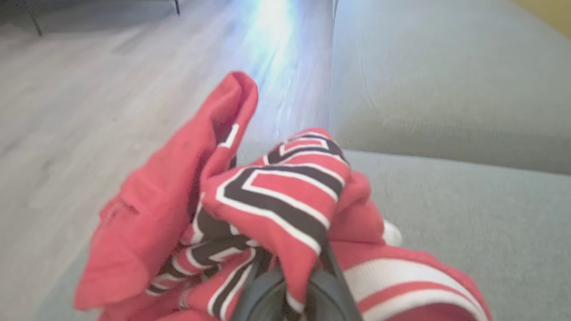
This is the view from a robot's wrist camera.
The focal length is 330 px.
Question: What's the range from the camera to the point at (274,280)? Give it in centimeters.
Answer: Around 8 centimeters.

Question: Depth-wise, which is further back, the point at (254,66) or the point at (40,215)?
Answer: The point at (254,66).

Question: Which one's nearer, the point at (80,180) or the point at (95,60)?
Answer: The point at (80,180).

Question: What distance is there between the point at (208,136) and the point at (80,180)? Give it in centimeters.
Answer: Around 88 centimeters.

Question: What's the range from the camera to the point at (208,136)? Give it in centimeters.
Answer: Around 14 centimeters.

